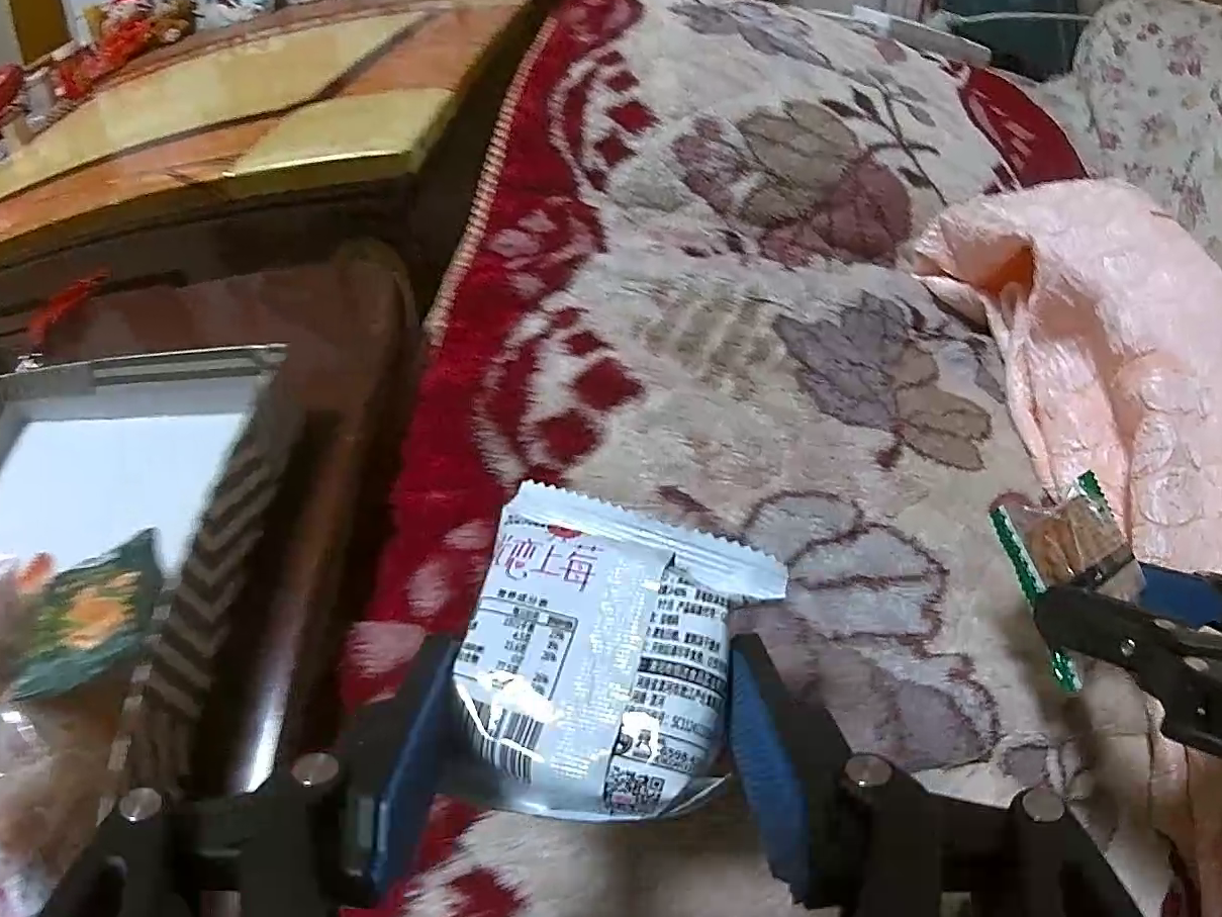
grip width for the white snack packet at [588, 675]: 4.9 cm
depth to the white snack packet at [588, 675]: 10.3 cm
